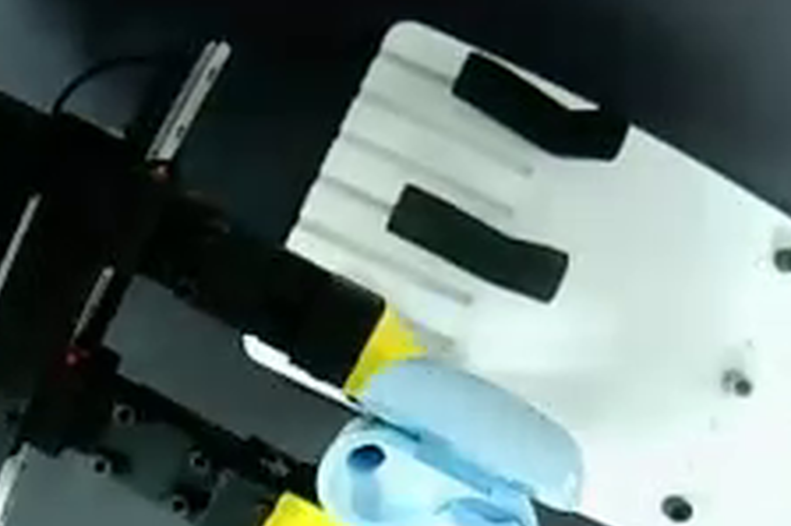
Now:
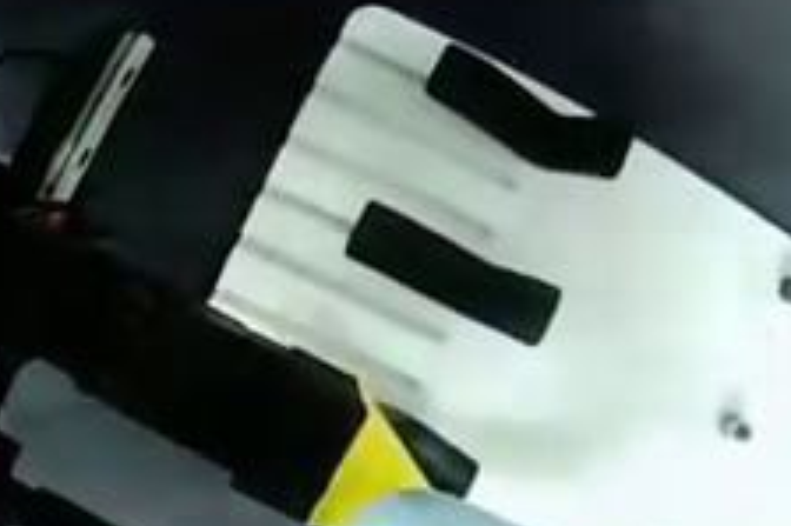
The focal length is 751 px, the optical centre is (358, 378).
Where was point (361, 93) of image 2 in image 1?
[399, 96]
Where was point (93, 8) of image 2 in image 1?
[172, 26]
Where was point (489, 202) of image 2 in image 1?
[507, 185]
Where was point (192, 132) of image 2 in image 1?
[256, 130]
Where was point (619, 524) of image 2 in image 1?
[632, 472]
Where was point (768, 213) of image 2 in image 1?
[760, 192]
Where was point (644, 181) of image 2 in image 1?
[643, 163]
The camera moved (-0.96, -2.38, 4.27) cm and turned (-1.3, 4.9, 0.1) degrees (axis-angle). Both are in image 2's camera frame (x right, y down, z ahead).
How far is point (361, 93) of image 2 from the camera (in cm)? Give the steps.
Same point in image 1: (399, 96)
Lens distortion: too large to triangulate
Depth ≈ 24.9 cm
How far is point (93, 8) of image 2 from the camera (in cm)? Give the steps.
Same point in image 1: (172, 26)
Lens distortion: too large to triangulate
Depth ≈ 25.0 cm
